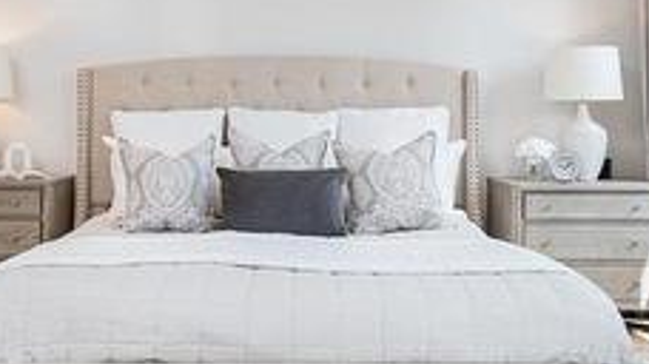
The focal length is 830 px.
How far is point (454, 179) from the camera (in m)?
3.832
